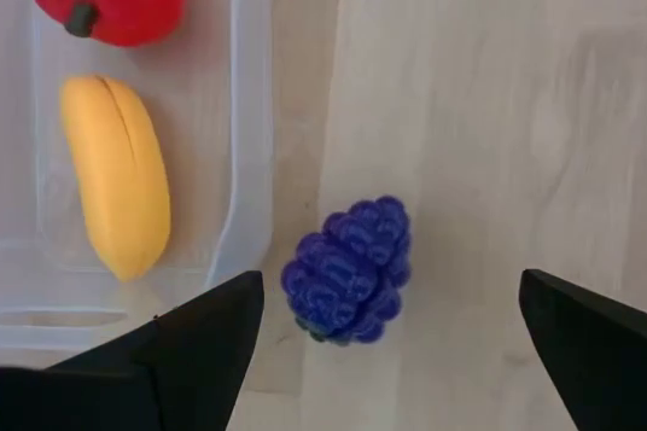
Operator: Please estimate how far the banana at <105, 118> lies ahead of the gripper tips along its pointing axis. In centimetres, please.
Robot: 7.2 cm
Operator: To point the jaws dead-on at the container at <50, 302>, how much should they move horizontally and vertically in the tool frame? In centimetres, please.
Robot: left: 16.8 cm / down: 5.5 cm
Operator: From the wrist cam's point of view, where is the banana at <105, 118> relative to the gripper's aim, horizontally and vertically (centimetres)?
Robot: left: 11.5 cm / up: 3.8 cm
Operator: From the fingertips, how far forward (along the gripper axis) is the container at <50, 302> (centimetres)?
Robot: 7.7 cm
